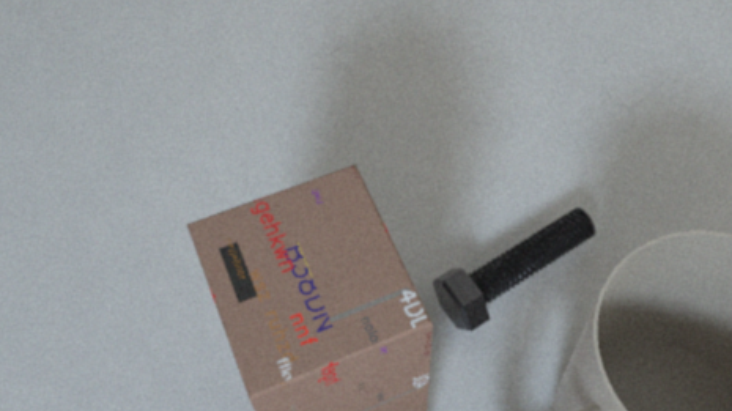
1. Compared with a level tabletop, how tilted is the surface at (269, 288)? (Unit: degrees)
0 deg
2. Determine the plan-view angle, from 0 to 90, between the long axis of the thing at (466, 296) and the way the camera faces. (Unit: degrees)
62 deg
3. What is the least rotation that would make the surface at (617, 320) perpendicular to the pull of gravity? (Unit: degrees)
90 deg
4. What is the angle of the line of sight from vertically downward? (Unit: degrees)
30 deg
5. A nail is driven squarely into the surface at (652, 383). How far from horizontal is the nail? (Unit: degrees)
90 deg
